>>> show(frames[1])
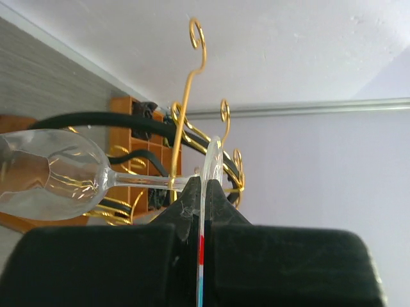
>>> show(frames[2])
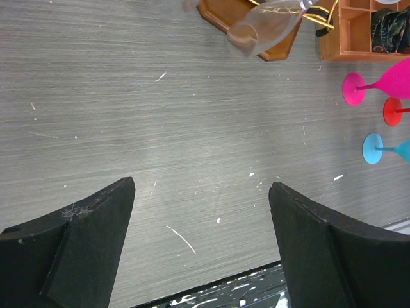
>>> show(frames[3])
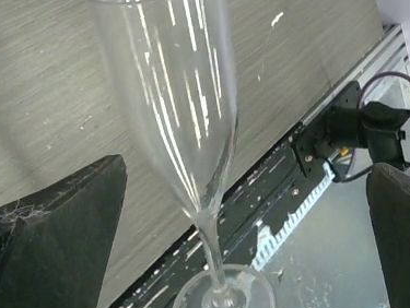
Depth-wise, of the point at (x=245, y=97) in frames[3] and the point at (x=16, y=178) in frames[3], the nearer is the point at (x=16, y=178) in frames[3].
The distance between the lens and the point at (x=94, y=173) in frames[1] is 17 centimetres.
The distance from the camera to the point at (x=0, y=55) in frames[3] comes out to 37 centimetres.
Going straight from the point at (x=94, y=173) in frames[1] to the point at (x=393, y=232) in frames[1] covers 88 centimetres.
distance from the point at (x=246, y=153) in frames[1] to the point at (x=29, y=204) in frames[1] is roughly 73 centimetres
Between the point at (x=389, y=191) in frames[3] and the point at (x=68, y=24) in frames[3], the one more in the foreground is the point at (x=389, y=191) in frames[3].
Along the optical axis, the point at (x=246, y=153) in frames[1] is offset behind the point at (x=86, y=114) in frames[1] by 63 centimetres.
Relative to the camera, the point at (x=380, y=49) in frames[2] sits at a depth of 52 centimetres.
